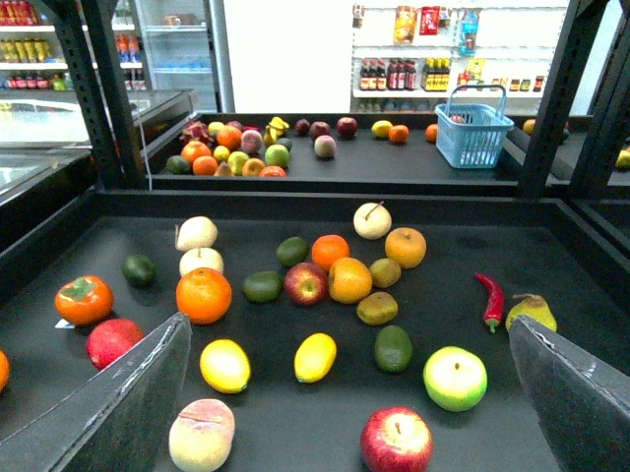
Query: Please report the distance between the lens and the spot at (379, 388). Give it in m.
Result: 0.572 m
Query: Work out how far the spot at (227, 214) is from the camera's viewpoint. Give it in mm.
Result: 1011 mm
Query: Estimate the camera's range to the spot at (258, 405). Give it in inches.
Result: 21.7 in
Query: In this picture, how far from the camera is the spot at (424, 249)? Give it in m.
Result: 0.817 m
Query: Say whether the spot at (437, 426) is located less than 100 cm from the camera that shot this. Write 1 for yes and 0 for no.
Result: 1
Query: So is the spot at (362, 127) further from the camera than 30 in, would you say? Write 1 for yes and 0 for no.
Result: 1
